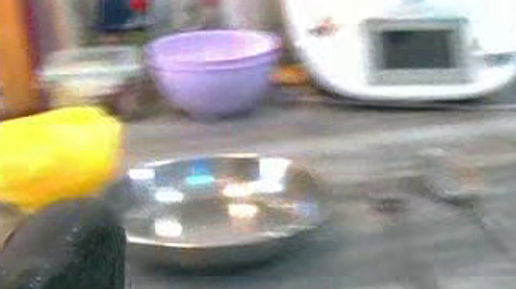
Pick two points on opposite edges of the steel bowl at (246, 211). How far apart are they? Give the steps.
Real span ≈ 14.2 cm
Opposite edges: (125, 211), (326, 211)
Span in pixels = 326 - 125 = 201 px
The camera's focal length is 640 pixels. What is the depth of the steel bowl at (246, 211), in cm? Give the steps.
Distance = focal length × real span / span in pixels = 640 × 14.2 / 201 = 45.2 cm
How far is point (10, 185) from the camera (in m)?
0.428
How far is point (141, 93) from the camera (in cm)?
73.5
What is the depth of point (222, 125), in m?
0.706
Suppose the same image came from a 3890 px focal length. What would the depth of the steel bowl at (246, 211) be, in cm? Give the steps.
Distance = focal length × real span / span in pixels = 3890 × 14.2 / 201 = 274.8 cm
